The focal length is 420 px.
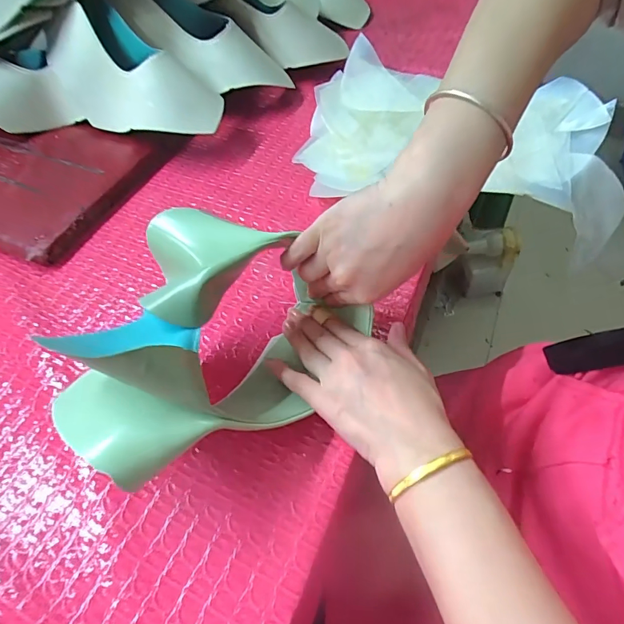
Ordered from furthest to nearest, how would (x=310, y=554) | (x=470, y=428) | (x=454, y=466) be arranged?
(x=470, y=428), (x=310, y=554), (x=454, y=466)

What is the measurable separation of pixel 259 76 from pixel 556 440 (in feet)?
1.75

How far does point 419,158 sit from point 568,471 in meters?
0.26

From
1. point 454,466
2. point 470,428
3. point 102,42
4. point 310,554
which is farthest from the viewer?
point 102,42

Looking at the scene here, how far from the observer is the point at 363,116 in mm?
505

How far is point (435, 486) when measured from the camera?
0.22 metres

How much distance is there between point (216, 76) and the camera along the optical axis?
532 mm

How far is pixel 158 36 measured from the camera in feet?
1.66

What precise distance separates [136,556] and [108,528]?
0.03 m

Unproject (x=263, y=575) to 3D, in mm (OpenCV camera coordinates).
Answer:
(-29, 157, 249)

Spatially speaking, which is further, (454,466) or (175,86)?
(175,86)

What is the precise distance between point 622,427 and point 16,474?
433 mm

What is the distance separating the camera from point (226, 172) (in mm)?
477

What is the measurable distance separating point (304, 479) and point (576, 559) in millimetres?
209

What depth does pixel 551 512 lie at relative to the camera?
1.065ft

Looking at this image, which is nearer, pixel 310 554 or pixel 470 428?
pixel 310 554

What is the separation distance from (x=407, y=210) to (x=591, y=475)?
9.45 inches

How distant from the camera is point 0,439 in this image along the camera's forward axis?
31.1 cm

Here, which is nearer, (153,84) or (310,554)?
(310,554)

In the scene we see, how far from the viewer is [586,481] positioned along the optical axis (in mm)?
304

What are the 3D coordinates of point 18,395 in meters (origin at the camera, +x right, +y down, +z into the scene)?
(-0.232, 0.066, 0.329)

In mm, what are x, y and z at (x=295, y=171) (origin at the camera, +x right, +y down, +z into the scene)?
(-19, -158, 469)

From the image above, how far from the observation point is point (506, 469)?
365mm
